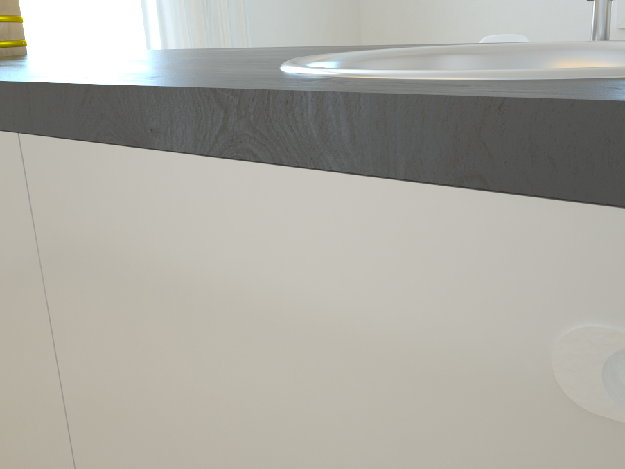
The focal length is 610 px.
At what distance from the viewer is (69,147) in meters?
0.45

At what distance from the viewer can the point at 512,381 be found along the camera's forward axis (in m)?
0.28

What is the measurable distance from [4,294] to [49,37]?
8.73 feet

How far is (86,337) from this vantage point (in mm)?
511

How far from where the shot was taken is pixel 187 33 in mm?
3238

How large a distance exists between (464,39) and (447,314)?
4.34 meters

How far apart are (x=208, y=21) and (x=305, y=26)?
41.3 inches

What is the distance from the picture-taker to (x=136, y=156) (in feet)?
1.33

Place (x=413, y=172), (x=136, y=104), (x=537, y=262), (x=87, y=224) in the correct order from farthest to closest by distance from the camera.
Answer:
(x=87, y=224) → (x=136, y=104) → (x=413, y=172) → (x=537, y=262)

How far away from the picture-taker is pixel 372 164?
295 mm

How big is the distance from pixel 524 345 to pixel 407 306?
0.19 ft

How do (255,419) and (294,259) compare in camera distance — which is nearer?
(294,259)

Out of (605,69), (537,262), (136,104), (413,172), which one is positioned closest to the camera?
(537,262)

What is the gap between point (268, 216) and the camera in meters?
0.35

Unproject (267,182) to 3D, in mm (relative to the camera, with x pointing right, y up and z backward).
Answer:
(-25, 29, -340)

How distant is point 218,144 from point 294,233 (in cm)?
7

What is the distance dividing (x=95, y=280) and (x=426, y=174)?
0.30 m

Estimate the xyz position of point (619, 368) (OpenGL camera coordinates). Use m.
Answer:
(0.13, -0.06, -0.27)

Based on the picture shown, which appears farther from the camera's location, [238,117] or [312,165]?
[238,117]

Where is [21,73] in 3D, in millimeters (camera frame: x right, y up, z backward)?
(-279, 155, -583)

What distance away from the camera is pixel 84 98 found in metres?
0.42

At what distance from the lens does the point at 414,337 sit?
0.31 meters

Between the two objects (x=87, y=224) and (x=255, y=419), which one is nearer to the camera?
(x=255, y=419)
